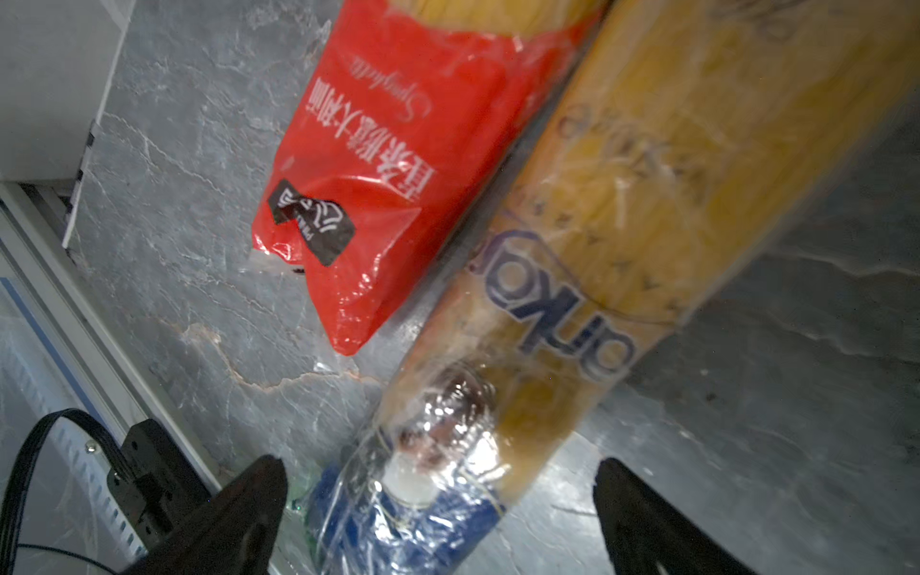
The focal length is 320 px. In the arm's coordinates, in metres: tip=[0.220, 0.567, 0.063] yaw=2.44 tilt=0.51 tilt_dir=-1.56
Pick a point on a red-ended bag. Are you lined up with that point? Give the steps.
Red-ended bag: at (419, 102)
Spot straight below the gripper: (451, 446)
Error right in the image ~ -0.009 m
Error up in the image ~ 0.102 m
Image right, in the arm's axes = (cos(yaw), sin(yaw)) = (cos(2.44), sin(2.44)) = (-0.764, 0.645)
Image up, in the arm's axes = (-sin(yaw), cos(yaw)) = (-0.645, -0.764)
Move = error right * image right + error up * image up = -0.009 * (-0.764, 0.645) + 0.102 * (-0.645, -0.764) = (-0.059, -0.084) m
Goal = tip + move = (0.220, 0.567) + (-0.059, -0.084) = (0.161, 0.483) m
Distance to move = sqrt((-0.059)**2 + (-0.084)**2) = 0.103 m
Lined up (within 0.02 m)? 0.103 >= 0.02, so no
